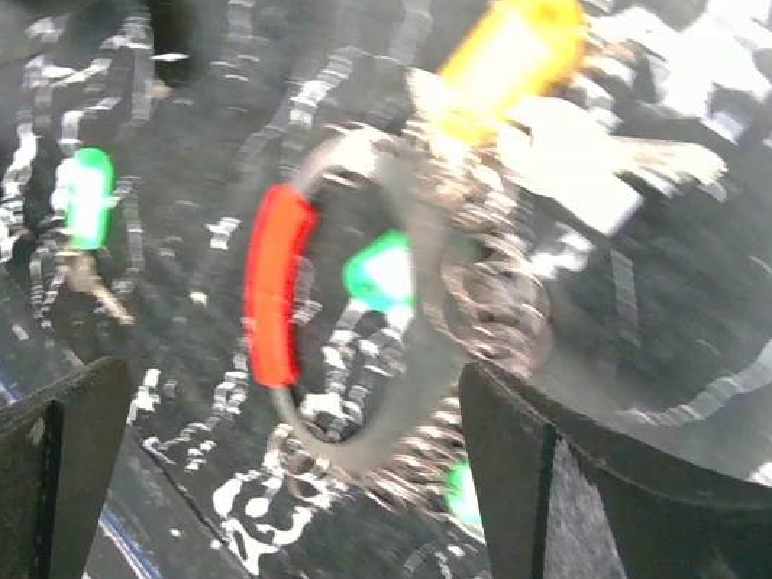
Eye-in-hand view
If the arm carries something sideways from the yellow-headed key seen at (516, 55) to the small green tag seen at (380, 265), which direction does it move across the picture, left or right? Left
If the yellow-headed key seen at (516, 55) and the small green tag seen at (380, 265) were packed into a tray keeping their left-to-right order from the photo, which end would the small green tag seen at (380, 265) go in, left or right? Left
